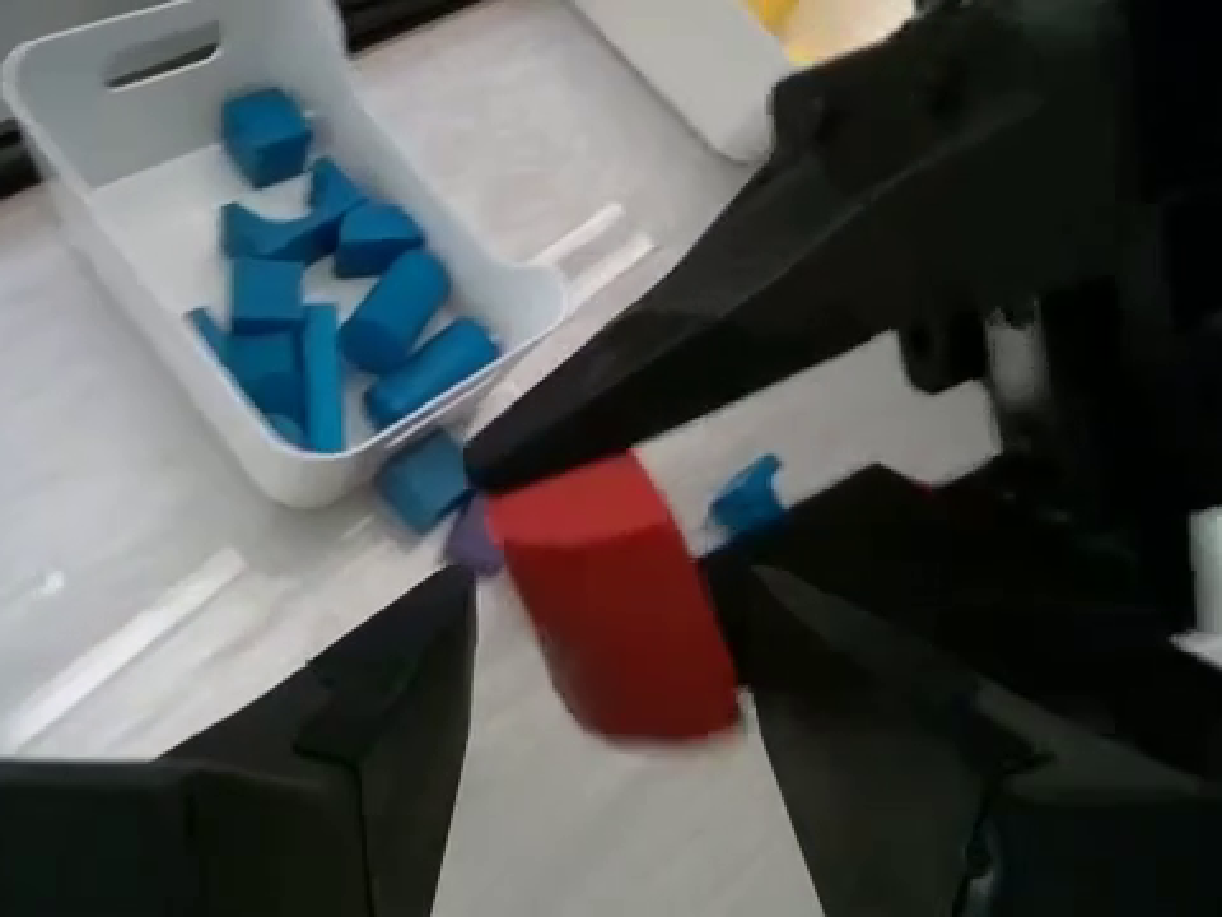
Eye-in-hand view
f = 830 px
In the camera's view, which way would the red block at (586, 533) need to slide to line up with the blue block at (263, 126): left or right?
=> Left.
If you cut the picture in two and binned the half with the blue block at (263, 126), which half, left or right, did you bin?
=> Left.
